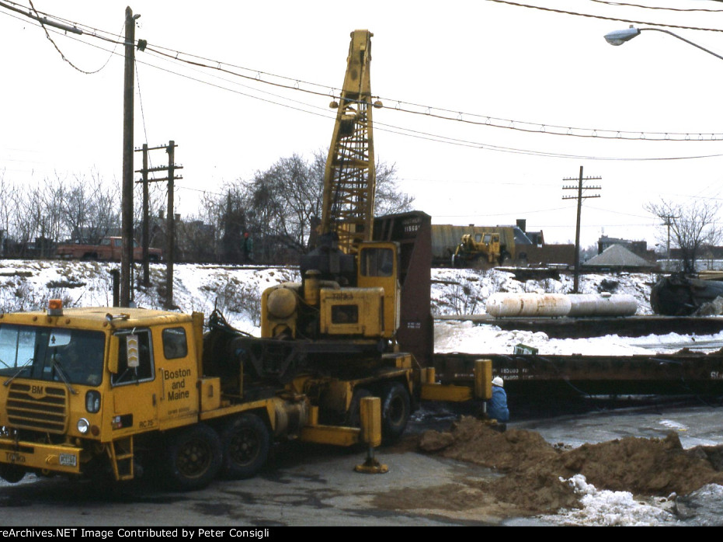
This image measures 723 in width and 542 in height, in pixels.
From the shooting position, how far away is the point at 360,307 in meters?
12.9

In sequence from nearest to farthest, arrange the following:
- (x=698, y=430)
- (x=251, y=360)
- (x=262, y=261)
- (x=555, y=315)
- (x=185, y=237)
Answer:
1. (x=251, y=360)
2. (x=698, y=430)
3. (x=555, y=315)
4. (x=262, y=261)
5. (x=185, y=237)

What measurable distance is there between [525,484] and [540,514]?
2.87 feet

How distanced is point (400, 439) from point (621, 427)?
521 centimetres

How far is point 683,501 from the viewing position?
30.4 ft

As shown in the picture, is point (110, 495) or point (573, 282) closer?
point (110, 495)

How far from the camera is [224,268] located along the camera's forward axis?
34228 mm

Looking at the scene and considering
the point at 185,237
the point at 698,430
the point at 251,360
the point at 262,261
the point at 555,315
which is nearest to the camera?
the point at 251,360

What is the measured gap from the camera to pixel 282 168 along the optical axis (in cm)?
5364

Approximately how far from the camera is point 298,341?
11.9 metres

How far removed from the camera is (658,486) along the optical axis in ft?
32.8

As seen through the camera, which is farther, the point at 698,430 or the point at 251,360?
the point at 698,430

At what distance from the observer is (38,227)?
148 feet

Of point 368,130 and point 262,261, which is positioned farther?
point 262,261

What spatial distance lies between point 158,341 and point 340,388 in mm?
4125

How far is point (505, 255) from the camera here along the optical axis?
59632mm

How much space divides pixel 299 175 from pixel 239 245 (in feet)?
23.7

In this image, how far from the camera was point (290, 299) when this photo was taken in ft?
42.2

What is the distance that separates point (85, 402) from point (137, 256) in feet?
100

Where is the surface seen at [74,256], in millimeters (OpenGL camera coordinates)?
(-13641, 683, -35914)

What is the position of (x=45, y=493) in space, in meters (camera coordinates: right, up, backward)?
(-3.94, -2.77, -9.43)

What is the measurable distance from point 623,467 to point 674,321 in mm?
24256

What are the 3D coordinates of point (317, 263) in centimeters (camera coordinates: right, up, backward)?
(-82, 14, -1399)
